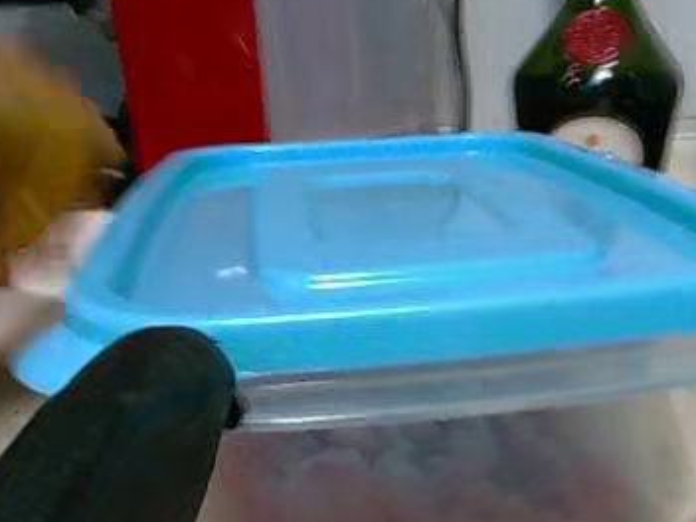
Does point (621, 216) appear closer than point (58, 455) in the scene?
No

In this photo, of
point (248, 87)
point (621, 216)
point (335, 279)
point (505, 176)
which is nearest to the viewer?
point (335, 279)

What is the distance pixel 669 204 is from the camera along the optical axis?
0.165m

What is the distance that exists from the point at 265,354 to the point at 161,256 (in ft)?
0.193

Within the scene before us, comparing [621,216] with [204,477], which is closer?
[204,477]

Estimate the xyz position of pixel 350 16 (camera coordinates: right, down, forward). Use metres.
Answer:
(0.002, -0.109, 0.367)

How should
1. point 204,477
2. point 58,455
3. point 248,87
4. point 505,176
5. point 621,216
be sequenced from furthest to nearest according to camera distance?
point 248,87 > point 505,176 > point 621,216 > point 204,477 > point 58,455

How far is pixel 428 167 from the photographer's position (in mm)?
240

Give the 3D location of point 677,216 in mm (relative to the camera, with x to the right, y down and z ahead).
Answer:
(69, -9, 161)

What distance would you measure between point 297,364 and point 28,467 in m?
0.048

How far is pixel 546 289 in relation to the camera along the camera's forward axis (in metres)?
0.115

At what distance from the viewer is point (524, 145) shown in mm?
255

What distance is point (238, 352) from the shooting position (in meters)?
0.111

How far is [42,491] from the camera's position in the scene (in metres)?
0.065

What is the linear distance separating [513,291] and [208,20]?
282 millimetres

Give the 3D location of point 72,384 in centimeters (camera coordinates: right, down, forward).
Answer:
(-2.7, 1.2, 8.2)

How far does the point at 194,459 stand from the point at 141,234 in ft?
0.287

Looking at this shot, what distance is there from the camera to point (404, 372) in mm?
113

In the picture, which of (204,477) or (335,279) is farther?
(335,279)

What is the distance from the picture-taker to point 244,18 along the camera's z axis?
359mm

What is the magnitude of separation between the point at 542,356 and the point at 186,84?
29.1 cm

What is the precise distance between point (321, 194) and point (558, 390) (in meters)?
0.105

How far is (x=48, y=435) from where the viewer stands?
72 mm
